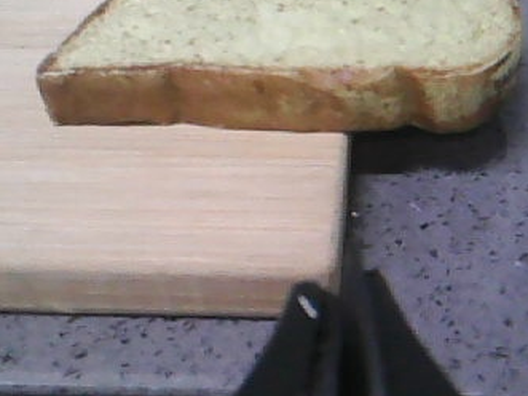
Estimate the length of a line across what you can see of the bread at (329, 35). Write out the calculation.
Real size ≈ 14.1 cm
Opposite edges: (73, 33), (522, 38)
Size in pixels = sqrt((522 - 73)^2 + (38 - 33)^2) = 449 px
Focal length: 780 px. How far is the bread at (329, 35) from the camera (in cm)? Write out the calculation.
Distance from the camera = focal length * real size / size in pixels = 780 * 14.1 / 449 = 24.5 cm
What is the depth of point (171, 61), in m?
0.232
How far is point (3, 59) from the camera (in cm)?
27.6
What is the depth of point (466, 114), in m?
0.227
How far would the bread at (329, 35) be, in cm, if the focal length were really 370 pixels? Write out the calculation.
Distance from the camera = focal length * real size / size in pixels = 370 * 14.1 / 449 = 11.6 cm
